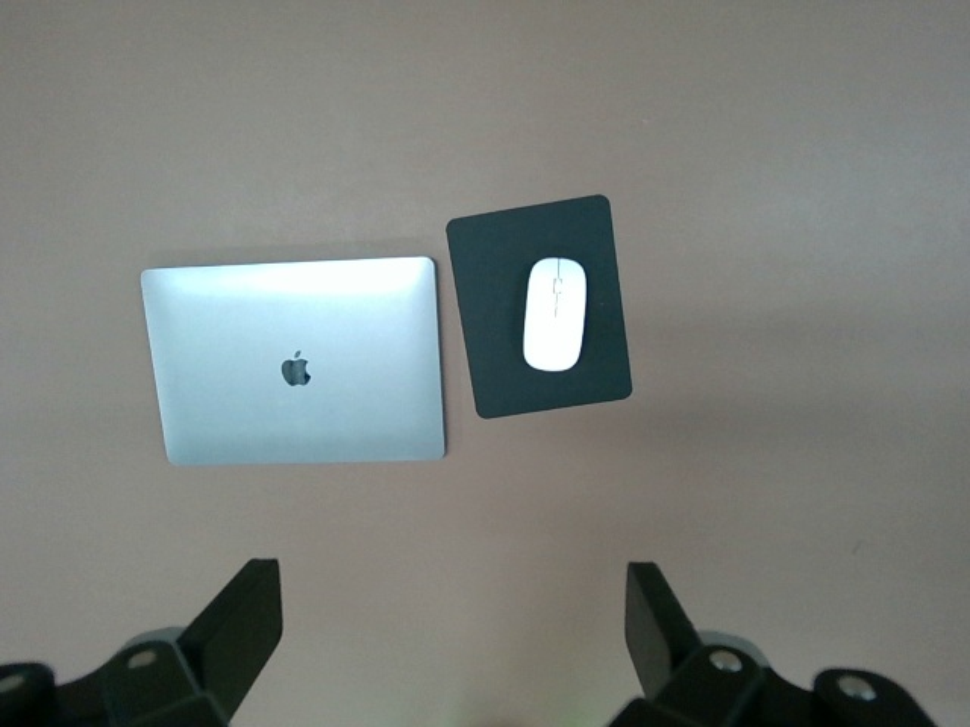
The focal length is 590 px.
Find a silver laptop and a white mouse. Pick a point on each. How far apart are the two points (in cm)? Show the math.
Silver laptop: pixel (288, 362), depth ≈ 61.0 cm
White mouse: pixel (556, 279), depth ≈ 56.8 cm
Offset across the image ≈ 28.5 cm
Depth offset = 61.0 − 56.8 = 4.2 cm
Total distance = √(offset across the image² + depth offset²) = √(28.5² + 4.2²) = 28.8 cm
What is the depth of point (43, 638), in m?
0.69
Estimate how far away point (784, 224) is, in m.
0.58
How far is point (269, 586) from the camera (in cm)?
14.3
